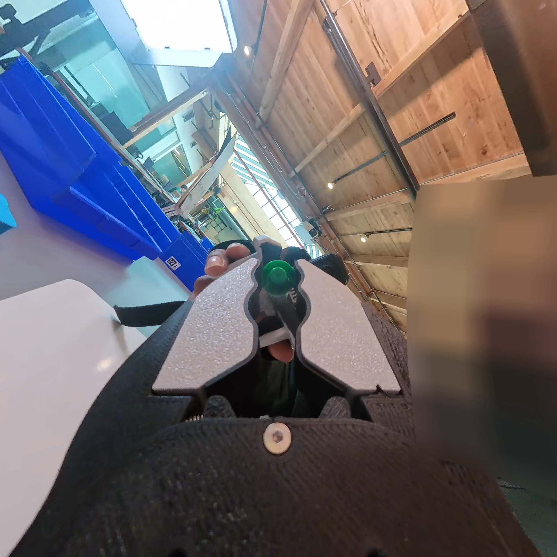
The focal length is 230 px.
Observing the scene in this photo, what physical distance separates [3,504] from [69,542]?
0.396 ft

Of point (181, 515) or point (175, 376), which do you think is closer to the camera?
point (181, 515)

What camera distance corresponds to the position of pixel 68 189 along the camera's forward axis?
11.19 inches

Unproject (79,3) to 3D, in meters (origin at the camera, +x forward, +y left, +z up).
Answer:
(0.516, 0.440, 0.608)

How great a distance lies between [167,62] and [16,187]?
482 mm

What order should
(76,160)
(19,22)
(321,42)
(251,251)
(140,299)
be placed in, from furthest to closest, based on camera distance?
(321,42) → (19,22) → (140,299) → (76,160) → (251,251)

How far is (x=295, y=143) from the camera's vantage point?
4.692 meters

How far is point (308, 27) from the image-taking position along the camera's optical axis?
2889mm

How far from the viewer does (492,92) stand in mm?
1943

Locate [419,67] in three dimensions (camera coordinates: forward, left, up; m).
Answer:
(2.229, -1.344, 2.016)

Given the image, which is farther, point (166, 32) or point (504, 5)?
point (504, 5)

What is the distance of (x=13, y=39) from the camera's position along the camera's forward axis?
19.60 inches

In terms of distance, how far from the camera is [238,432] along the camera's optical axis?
0.166 feet

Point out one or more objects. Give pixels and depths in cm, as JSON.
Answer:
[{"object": "teal block", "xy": [6, 214], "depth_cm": 20.3}]

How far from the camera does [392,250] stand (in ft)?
14.819

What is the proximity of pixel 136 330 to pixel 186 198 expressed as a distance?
0.899 m

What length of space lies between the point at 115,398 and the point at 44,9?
3135 mm

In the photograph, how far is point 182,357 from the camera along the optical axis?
0.072 m
